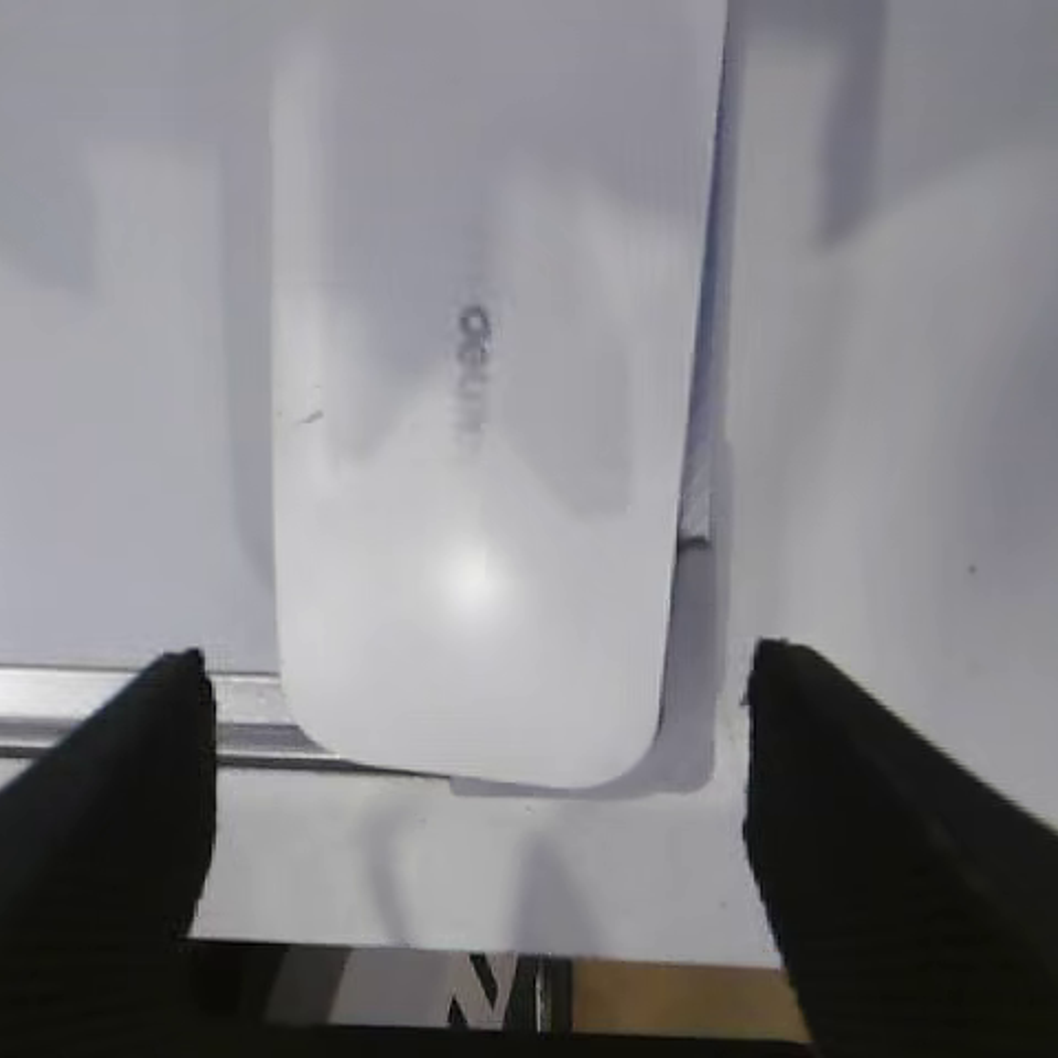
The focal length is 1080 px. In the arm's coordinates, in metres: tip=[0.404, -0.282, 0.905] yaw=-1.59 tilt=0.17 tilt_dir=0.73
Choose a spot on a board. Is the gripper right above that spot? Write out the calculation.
Board: at (18, 331)
Where the gripper would land: (503, 573)
Offset right in the picture ≈ -0.094 m
Offset up in the picture ≈ 0.028 m
Picture right, in the arm's axes = (cos(yaw), sin(yaw)) = (cos(-1.59), sin(-1.59)) = (-0.019, -1.000)
Picture up, in the arm's axes = (-sin(yaw), cos(yaw)) = (1.000, -0.019)
Move = offset right × picture right + offset up × picture up = -0.094 × (-0.019, -1.000) + 0.028 × (1.000, -0.019) = (0.030, 0.093) m
Goal = tip + move = (0.404, -0.282) + (0.030, 0.093) = (0.434, -0.189) m
Distance to move = √(0.030² + 0.093²) = 0.098 m
Lined up (within 0.02 m)? 0.098 ≥ 0.02, so no
